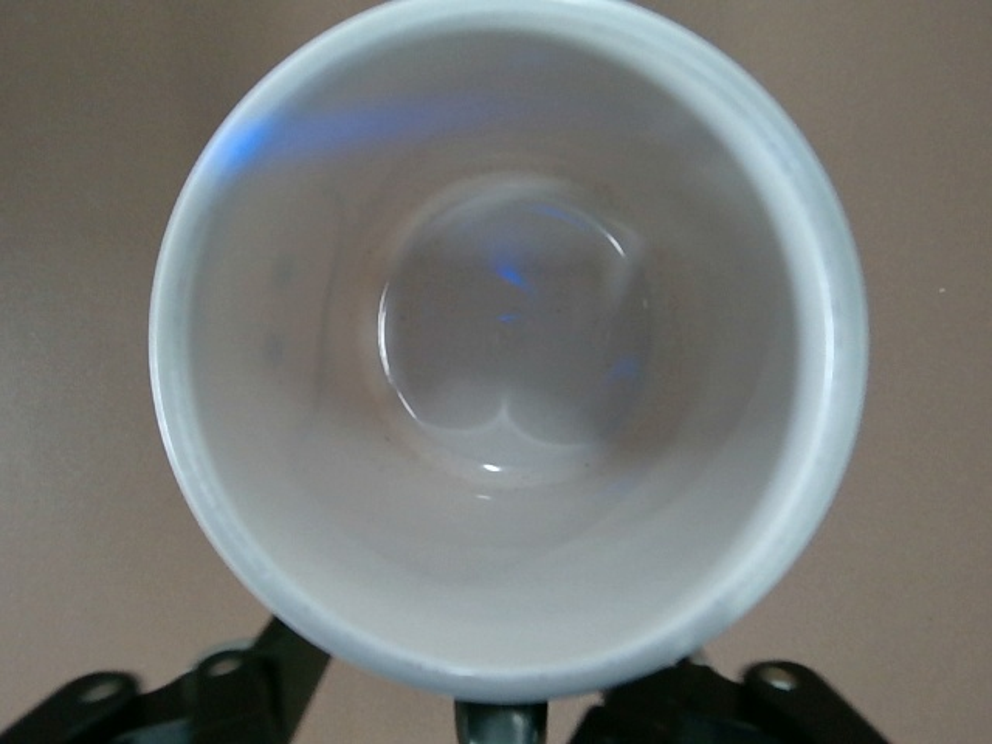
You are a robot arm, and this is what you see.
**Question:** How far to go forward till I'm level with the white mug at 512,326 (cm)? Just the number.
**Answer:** 0.8

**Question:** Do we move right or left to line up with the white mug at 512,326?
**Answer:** right

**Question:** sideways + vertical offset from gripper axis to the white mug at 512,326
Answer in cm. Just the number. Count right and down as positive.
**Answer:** [1.4, -7.2]

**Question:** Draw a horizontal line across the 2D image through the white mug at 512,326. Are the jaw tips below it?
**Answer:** yes

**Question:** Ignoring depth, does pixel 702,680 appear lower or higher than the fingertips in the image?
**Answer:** lower

